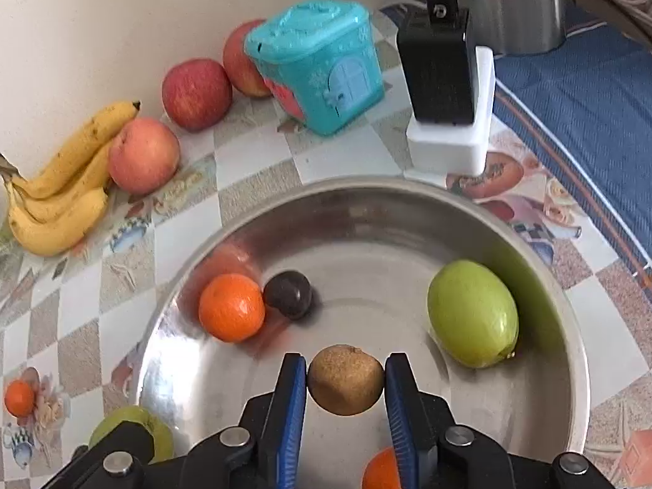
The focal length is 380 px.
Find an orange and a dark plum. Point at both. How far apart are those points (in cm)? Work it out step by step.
Orange: at (232, 307), depth ≈ 20.1 cm
Dark plum: at (288, 295), depth ≈ 21.0 cm
Gap across the image ≈ 3.1 cm
Depth gap = 21.0 - 20.1 = 0.9 cm
Total distance = √(gap across the image² + depth gap²) = √(3.1² + 0.9²) = 3.2 cm
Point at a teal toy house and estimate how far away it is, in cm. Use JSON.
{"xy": [318, 66], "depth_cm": 23.6}
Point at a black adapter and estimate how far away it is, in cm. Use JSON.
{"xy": [437, 66], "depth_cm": 18.1}
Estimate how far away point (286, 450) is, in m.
0.075
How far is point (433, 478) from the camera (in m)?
0.068
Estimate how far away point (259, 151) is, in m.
0.308
